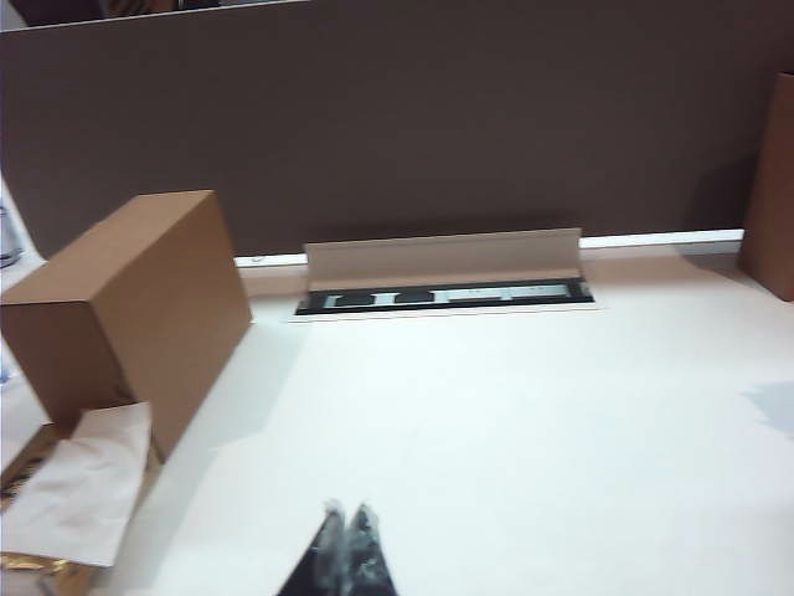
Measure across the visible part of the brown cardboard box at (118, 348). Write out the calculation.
Physical size ≈ 23.7 cm
Edges: (42, 401), (235, 268)
Apparent size = √((235 - 42)² + (401 - 268)²) = 234 px
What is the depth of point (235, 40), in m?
0.67
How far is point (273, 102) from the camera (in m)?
0.70
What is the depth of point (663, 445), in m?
0.48
